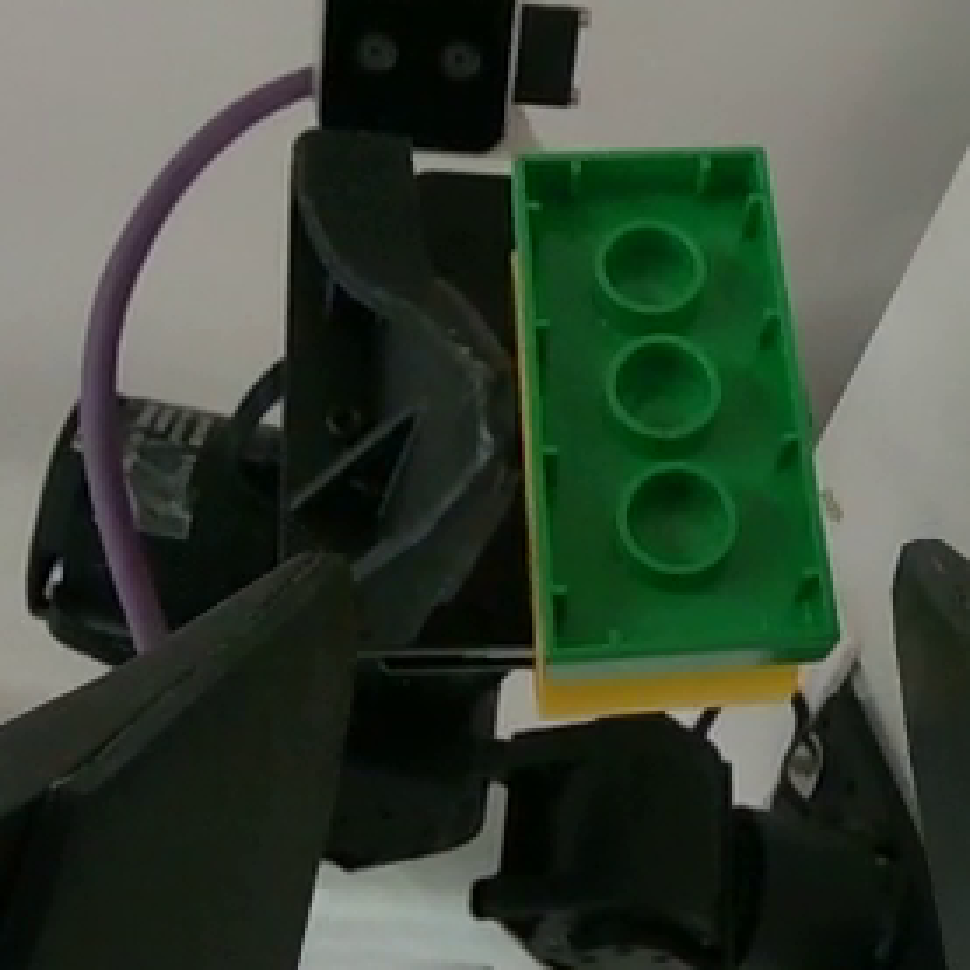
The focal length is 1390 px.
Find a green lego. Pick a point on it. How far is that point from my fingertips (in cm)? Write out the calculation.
Where the fingertips would meet: pixel (623, 574), depth: about 14.9 cm
Green lego: pixel (670, 421), depth: about 16.1 cm
Ahead = object depth - fingertip depth = 16.1 - 14.9 = 1.2 cm
Right of the fingertips: about 0.5 cm
Down from the fingertips: about -1.6 cm
Distance = sqrt(ahead^2 + right^2 + down^2) = sqrt(1.2^2 + 0.5^2 + (-1.6)^2) = 2.1 cm
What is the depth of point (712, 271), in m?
0.17
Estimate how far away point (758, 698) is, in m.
0.16
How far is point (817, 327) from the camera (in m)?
0.76
